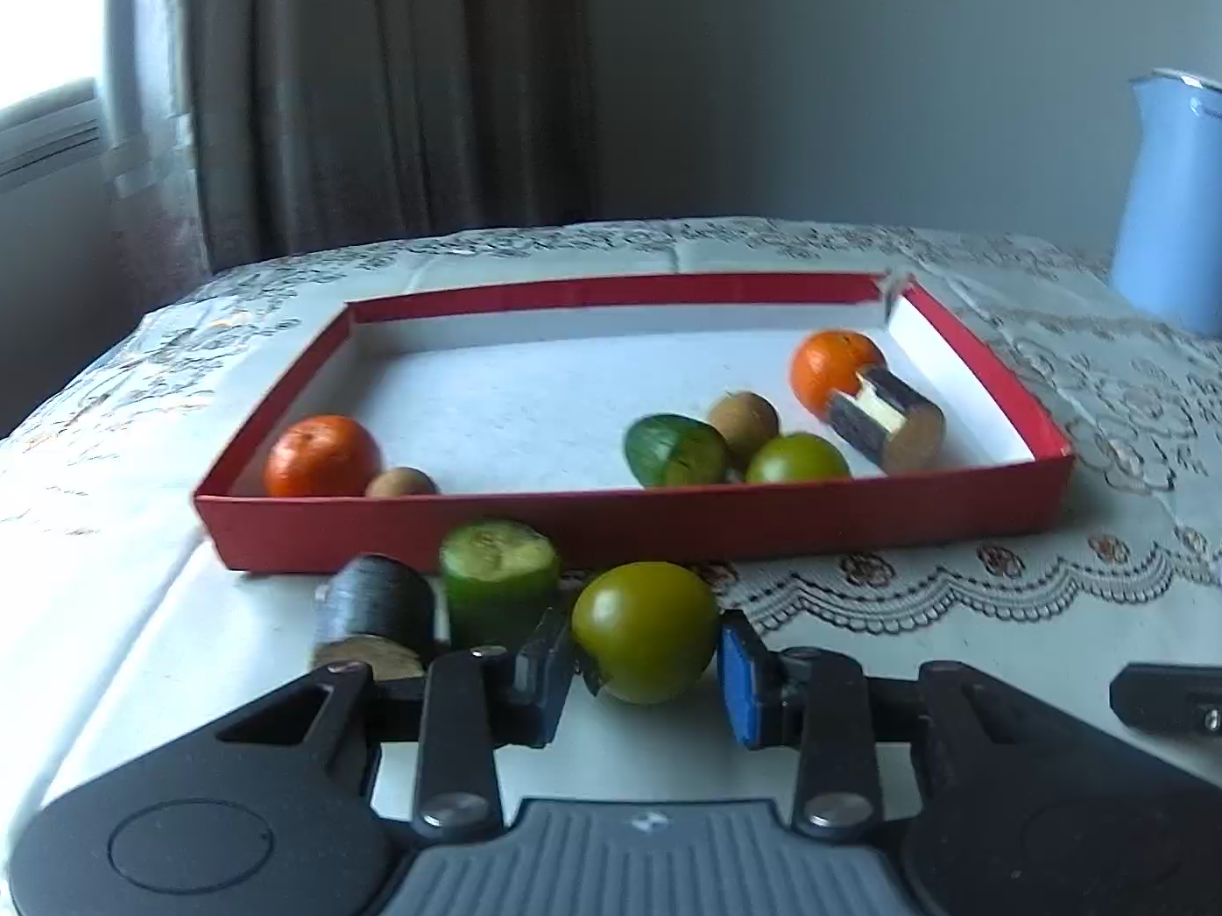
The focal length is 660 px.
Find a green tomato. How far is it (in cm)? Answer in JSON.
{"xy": [649, 618], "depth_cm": 13.1}
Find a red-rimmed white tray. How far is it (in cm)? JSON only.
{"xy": [513, 392], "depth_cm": 30.5}
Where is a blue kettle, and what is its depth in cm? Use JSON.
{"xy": [1190, 250], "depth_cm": 39.5}
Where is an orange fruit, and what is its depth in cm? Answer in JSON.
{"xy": [323, 456], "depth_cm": 20.6}
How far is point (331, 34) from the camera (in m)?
0.610
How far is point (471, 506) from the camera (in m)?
0.185
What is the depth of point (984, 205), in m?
1.002
